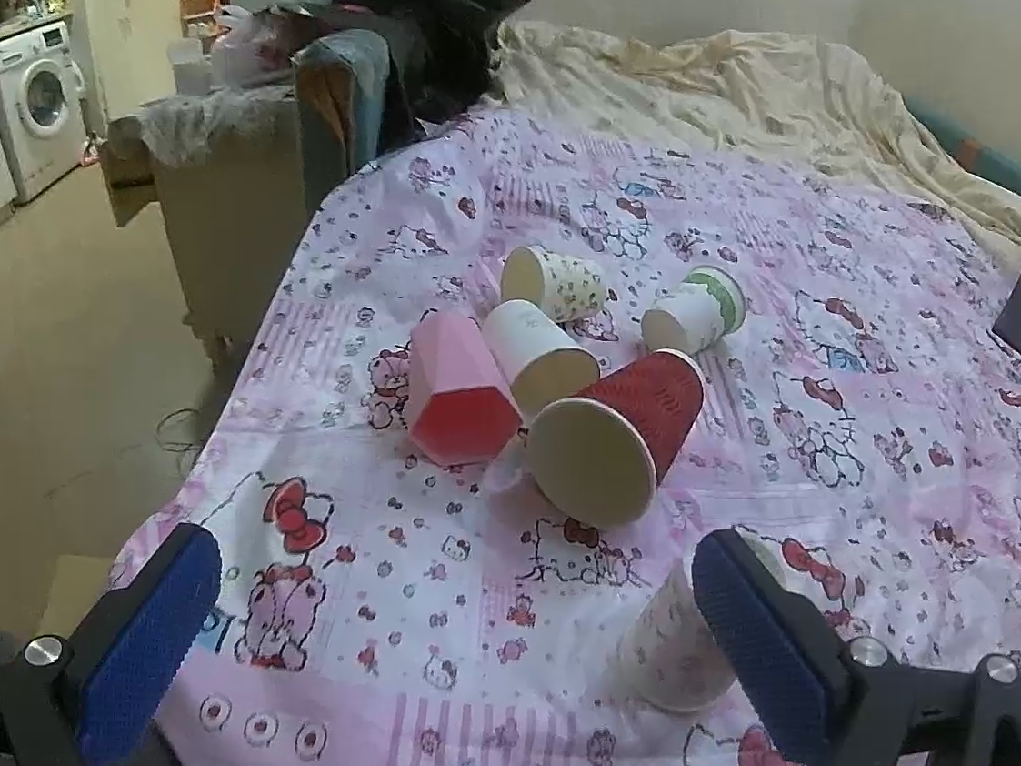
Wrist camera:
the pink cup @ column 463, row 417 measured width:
6.2 cm.
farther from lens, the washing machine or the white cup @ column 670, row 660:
The washing machine.
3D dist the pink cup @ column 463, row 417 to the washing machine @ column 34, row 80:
289.5 cm.
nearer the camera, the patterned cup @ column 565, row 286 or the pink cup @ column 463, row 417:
The pink cup.
